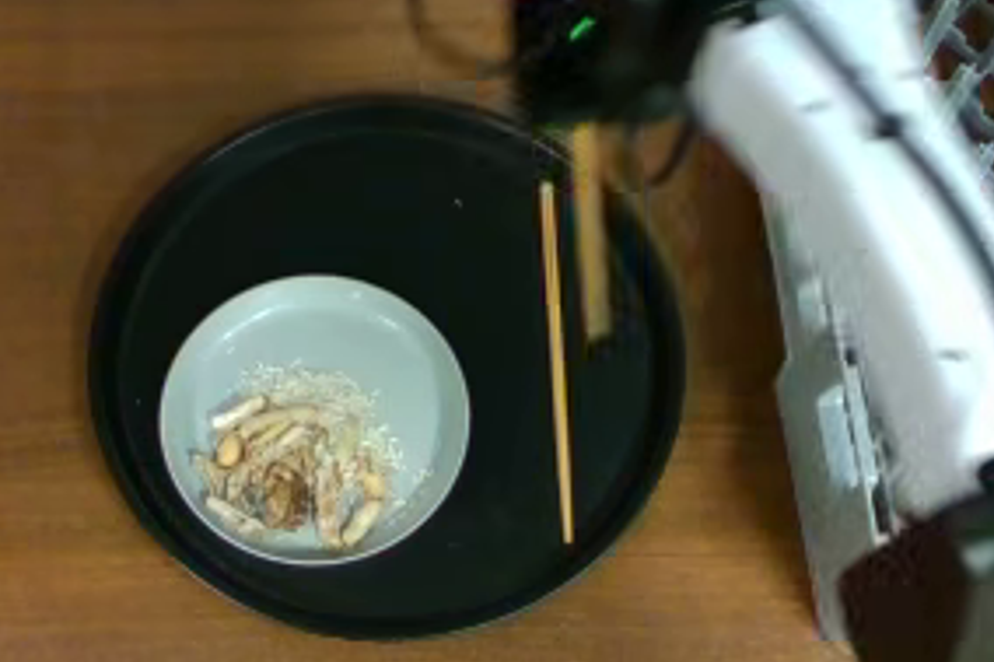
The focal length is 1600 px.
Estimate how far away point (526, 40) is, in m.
0.725
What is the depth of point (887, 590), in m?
0.542
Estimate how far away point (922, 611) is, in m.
0.520
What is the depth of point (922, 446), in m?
0.522
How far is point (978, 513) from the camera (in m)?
0.478
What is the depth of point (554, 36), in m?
0.726
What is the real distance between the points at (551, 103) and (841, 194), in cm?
21.9
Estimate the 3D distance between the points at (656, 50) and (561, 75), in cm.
10.5
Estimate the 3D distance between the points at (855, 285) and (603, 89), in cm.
20.6
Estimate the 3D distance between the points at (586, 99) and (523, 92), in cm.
2.9
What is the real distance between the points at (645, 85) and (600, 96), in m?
0.046
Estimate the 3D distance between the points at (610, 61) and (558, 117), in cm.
6.2
